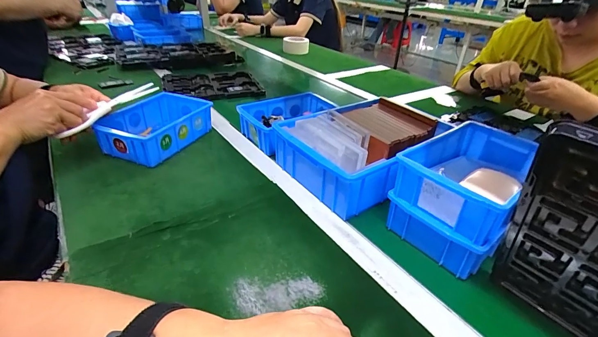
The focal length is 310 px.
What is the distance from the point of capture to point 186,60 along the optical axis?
110.6cm

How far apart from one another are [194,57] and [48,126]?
0.750m

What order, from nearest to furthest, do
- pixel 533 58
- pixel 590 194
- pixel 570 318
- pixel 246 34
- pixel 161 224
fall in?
1. pixel 590 194
2. pixel 570 318
3. pixel 161 224
4. pixel 533 58
5. pixel 246 34

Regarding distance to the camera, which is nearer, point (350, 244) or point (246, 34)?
point (350, 244)

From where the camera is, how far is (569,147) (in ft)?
0.727

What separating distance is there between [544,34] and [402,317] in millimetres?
907

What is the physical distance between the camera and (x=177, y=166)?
574 millimetres

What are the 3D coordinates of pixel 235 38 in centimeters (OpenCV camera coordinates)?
(-34.1, -69.7, 167.0)

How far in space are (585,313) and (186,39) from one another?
1.523 meters

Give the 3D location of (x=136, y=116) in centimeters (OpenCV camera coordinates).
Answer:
(-33.9, -10.9, 64.9)

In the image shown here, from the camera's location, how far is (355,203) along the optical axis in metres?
0.458

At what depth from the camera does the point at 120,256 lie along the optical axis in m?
0.387

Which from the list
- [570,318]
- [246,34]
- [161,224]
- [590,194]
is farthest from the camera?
[246,34]

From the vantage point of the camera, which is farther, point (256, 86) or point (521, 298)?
point (256, 86)

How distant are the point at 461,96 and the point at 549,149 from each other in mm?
809

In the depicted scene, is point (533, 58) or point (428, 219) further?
point (533, 58)

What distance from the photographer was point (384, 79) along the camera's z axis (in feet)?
3.817

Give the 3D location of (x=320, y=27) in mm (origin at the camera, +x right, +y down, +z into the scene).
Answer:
(120, -802, 1776)

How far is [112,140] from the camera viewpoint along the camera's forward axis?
1.808ft

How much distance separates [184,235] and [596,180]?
0.428m

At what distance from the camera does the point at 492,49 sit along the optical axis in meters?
0.951

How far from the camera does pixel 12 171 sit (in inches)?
25.91

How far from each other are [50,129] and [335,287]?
18.81 inches
